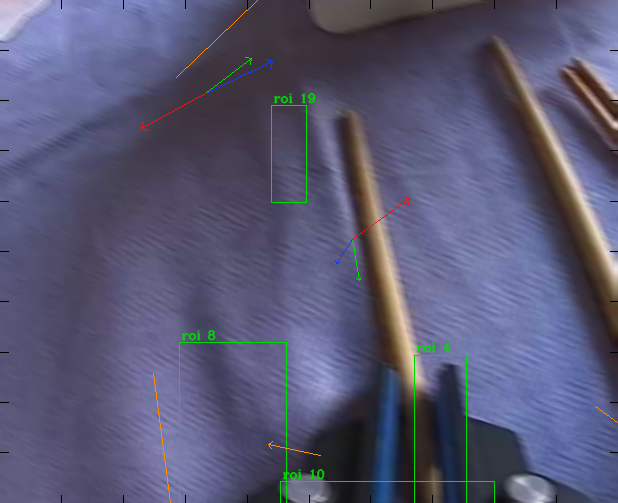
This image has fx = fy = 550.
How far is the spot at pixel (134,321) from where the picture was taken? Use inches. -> From the lens, the spot at pixel (134,321) is about 5.8 in away.
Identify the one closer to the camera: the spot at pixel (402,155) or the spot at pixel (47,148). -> Between the spot at pixel (402,155) and the spot at pixel (47,148), the lens is nearest to the spot at pixel (402,155).
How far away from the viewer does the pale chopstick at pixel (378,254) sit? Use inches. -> The camera is separated from the pale chopstick at pixel (378,254) by 5.4 in.
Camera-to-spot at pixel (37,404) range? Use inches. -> The estimated depth of the spot at pixel (37,404) from the camera is 5.7 in.
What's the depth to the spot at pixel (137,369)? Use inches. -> The z-distance from the camera to the spot at pixel (137,369) is 5.6 in.
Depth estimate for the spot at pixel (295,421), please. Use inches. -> The spot at pixel (295,421) appears at a camera distance of 5.2 in.
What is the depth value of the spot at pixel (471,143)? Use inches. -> The spot at pixel (471,143) lies at roughly 5.7 in from the camera.
